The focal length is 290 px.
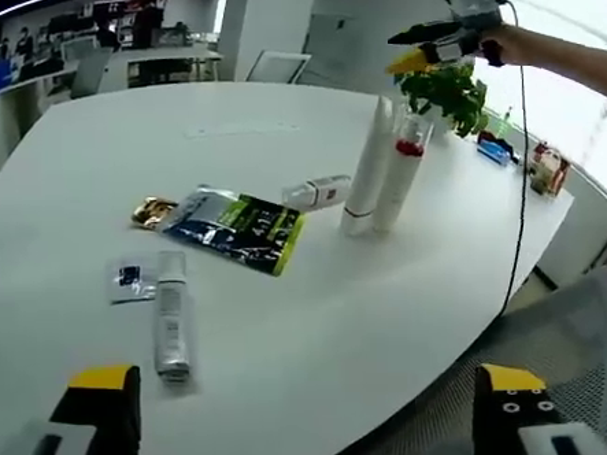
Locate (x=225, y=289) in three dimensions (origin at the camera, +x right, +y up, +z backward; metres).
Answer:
(-0.077, -0.061, -0.273)

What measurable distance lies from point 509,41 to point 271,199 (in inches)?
16.41

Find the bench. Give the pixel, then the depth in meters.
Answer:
[314,324], 0.262 meters

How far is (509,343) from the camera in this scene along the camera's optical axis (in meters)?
0.266

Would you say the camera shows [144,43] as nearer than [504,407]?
No

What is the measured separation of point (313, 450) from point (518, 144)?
8.343 feet

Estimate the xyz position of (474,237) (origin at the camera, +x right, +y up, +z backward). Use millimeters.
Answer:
(307, -15, -454)

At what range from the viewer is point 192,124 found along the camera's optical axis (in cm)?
61.3

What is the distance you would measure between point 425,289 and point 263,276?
194 mm

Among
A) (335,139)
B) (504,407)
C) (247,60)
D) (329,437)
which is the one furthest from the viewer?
(247,60)

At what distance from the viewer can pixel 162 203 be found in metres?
0.356

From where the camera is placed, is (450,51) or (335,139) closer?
(450,51)

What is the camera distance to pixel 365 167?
0.324 meters

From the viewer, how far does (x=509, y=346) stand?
0.863 ft

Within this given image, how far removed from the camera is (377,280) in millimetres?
324

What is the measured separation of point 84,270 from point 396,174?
388mm

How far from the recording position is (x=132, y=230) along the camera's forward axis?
307 millimetres

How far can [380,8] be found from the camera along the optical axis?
2.413 metres
